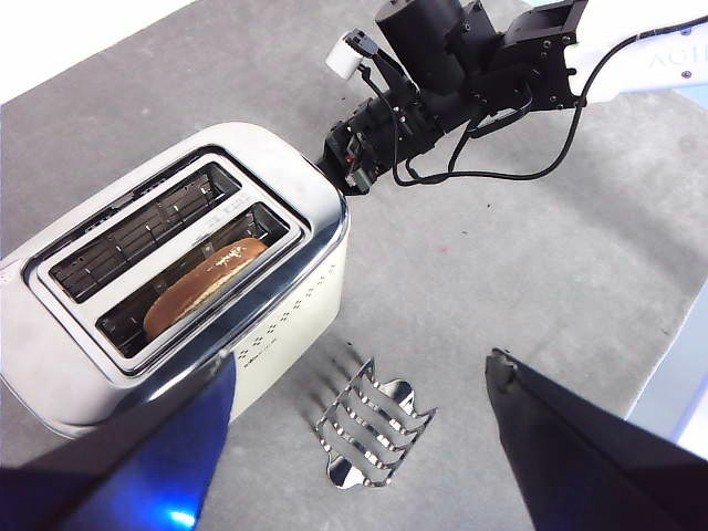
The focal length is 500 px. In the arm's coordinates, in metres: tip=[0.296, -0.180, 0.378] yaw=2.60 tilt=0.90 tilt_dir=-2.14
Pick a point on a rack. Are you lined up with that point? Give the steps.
Rack: at (370, 426)
Going straight down, the gripper lands at: (346, 511)
Error right in the picture ≈ 0.020 m
Error up in the picture ≈ 0.073 m
Picture right, in the arm's axes = (cos(yaw), sin(yaw)) = (cos(2.60), sin(2.60)) = (-0.857, 0.516)
Picture up, in the arm's axes = (-sin(yaw), cos(yaw)) = (-0.516, -0.857)
Move = error right * picture right + error up * picture up = 0.020 * (-0.857, 0.516) + 0.073 * (-0.516, -0.857) = (-0.055, -0.052) m
Target = tip + move = (0.296, -0.180) + (-0.055, -0.052) = (0.241, -0.232) m
Length of the move = sqrt((-0.055)^2 + (-0.052)^2) = 0.076 m
Lined up (within 0.02 m)? 0.076 >= 0.02, so no
